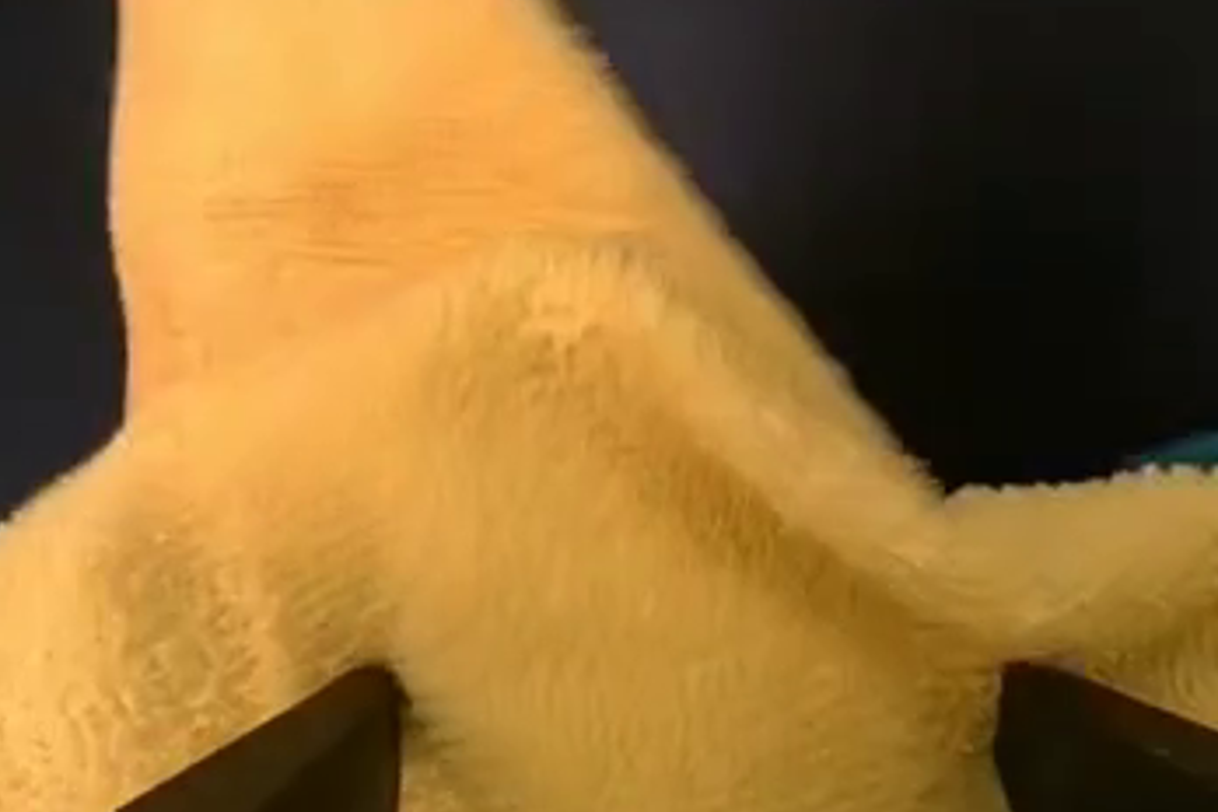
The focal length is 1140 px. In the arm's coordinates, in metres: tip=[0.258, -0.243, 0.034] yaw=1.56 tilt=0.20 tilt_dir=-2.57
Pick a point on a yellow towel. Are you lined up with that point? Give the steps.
Yellow towel: pixel (617, 596)
Going straight down, the gripper lands at: (694, 734)
Error right in the image ~ -0.008 m
Error up in the image ~ 0.013 m
Image right, in the arm's axes = (cos(yaw), sin(yaw)) = (cos(1.56), sin(1.56)) = (0.011, 1.000)
Image up, in the arm's axes = (-sin(yaw), cos(yaw)) = (-1.000, 0.011)
Move = error right * image right + error up * image up = -0.008 * (0.011, 1.000) + 0.013 * (-1.000, 0.011) = (-0.013, -0.008) m
Goal = tip + move = (0.258, -0.243) + (-0.013, -0.008) = (0.245, -0.251) m
Length of the move = sqrt((-0.013)**2 + (-0.008)**2) = 0.015 m
Lined up (within 0.02 m)? 0.015 < 0.02, so yes
